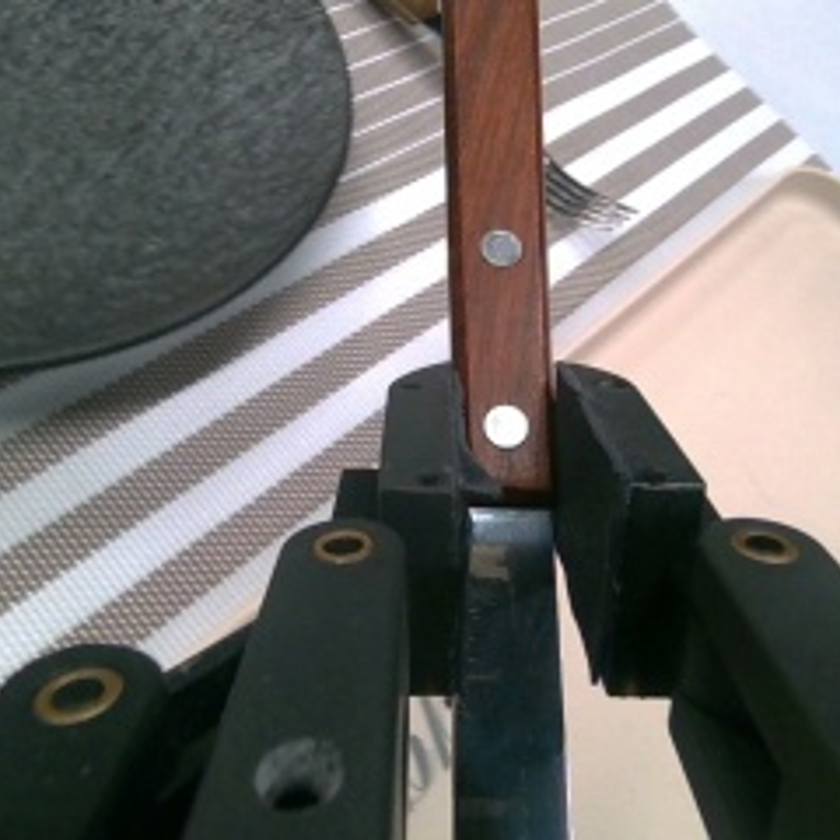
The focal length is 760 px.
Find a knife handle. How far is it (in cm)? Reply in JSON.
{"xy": [505, 421], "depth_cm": 9.8}
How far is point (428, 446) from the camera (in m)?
0.085
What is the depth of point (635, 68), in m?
0.334
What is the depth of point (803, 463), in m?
0.257
